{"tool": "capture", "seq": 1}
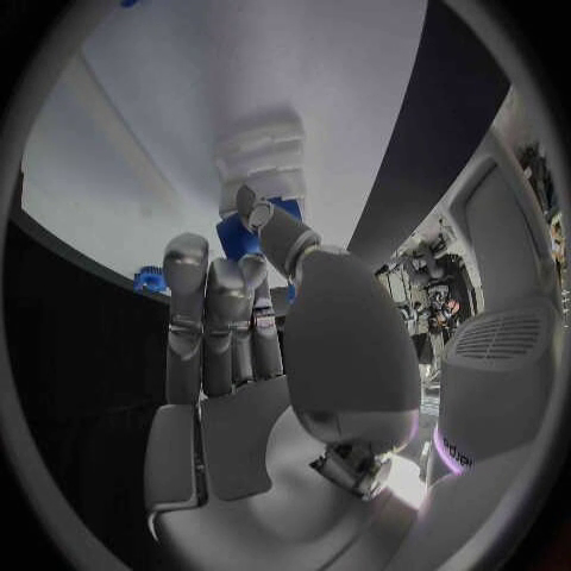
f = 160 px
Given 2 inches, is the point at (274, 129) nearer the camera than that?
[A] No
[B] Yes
A
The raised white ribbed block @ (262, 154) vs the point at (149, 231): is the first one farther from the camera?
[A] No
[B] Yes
A
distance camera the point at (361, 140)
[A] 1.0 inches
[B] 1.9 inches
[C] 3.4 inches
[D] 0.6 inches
C
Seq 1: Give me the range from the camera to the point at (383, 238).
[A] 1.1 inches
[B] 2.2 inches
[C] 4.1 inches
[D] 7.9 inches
D
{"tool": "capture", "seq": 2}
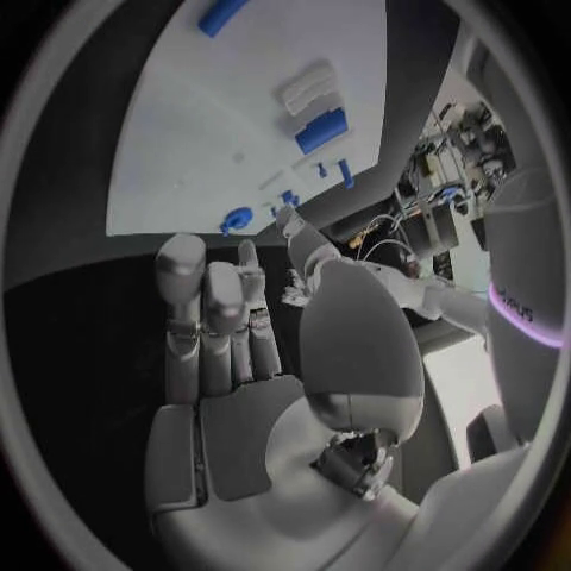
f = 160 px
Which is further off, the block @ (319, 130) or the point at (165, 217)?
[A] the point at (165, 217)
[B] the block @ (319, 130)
A
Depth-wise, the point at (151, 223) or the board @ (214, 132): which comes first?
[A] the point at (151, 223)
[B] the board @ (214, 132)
B
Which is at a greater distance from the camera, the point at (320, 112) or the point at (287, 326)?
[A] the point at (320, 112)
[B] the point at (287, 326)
B
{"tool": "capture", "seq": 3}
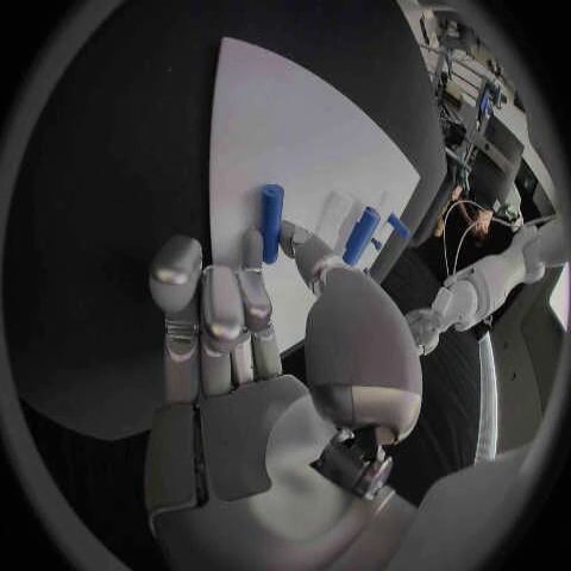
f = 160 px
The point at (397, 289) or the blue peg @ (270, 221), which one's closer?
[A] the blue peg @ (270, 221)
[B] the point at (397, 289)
A
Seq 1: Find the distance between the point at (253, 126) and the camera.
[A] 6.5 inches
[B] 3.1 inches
B
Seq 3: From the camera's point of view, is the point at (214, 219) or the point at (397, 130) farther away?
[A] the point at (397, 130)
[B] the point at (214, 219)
A
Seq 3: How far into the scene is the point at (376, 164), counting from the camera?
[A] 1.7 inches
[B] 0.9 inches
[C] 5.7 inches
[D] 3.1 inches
C
